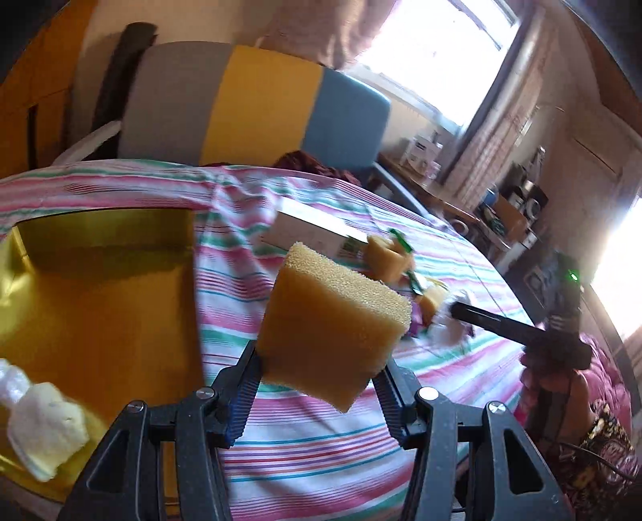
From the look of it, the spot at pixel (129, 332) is 172 millimeters from the camera.
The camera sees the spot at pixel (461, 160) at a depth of 1374 millimeters.
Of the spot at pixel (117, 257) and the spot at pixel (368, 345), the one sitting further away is the spot at pixel (117, 257).
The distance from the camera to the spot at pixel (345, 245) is 382 millimeters.
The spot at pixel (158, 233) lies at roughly 241 millimeters from the camera.
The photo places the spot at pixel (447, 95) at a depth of 1144 millimeters.
